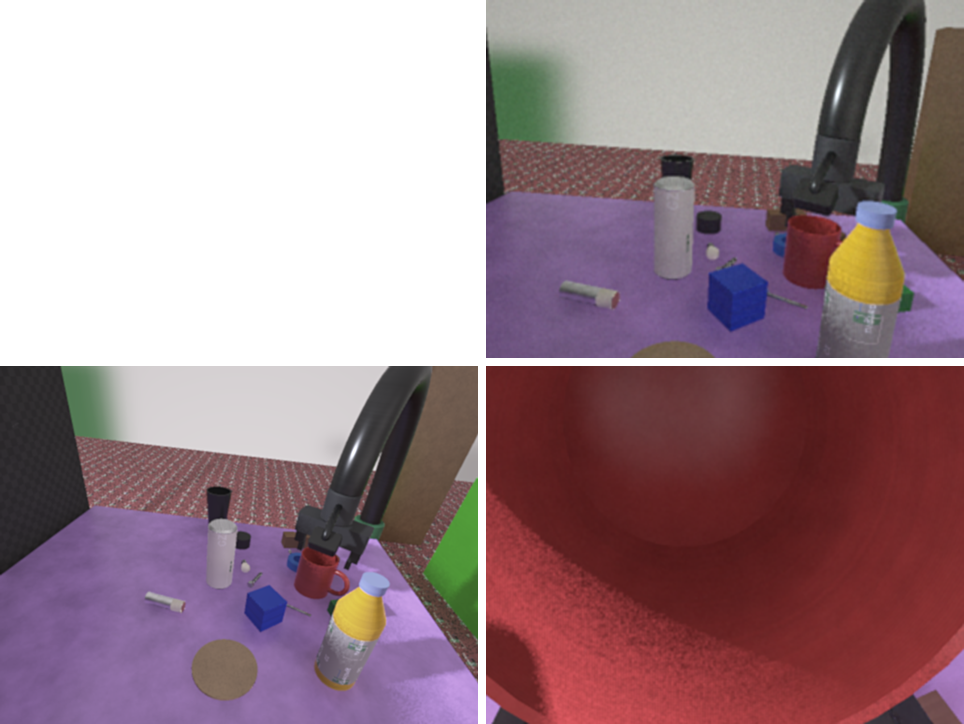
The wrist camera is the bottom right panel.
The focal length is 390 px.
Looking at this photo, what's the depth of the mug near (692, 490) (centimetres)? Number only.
12
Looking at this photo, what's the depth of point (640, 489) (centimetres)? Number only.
12
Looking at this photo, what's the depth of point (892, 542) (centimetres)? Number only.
7
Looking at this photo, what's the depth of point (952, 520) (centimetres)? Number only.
6
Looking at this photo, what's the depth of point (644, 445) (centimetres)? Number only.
11
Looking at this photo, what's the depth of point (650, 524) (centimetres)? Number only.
12
